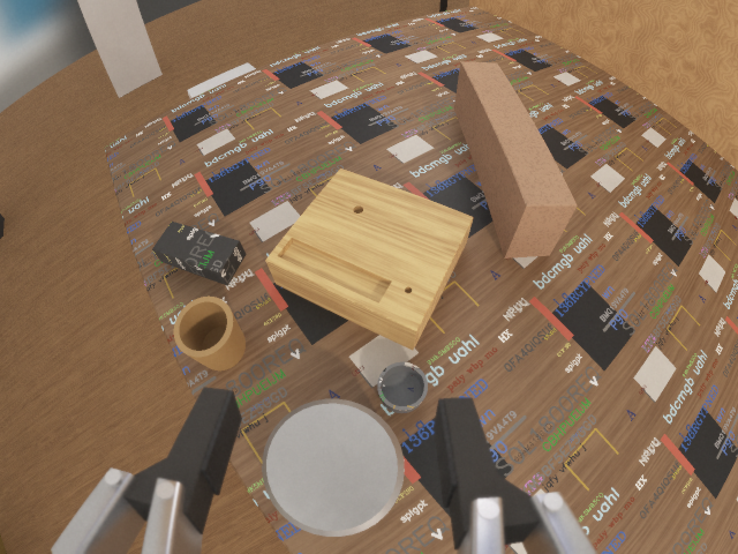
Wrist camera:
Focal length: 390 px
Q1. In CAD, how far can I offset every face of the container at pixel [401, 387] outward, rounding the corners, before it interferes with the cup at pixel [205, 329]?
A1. 4.0in

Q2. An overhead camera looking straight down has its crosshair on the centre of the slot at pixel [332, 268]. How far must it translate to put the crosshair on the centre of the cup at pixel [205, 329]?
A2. 4.0in

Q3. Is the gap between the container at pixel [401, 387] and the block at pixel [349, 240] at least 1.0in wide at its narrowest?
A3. no

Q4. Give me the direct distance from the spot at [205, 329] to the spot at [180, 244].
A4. 3.3in

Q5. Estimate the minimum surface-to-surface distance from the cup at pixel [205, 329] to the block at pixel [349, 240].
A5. 1.7in

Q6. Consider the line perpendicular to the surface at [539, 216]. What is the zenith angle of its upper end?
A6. 90 deg

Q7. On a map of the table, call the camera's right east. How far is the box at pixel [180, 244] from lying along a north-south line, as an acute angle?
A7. 67 deg

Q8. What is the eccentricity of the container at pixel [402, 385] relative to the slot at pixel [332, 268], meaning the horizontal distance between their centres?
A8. 3.7in

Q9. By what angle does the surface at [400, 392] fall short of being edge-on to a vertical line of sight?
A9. 90 deg

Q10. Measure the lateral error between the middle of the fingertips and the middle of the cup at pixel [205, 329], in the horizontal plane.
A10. 5.4in

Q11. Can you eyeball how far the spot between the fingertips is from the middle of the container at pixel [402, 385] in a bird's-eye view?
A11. 2.2in

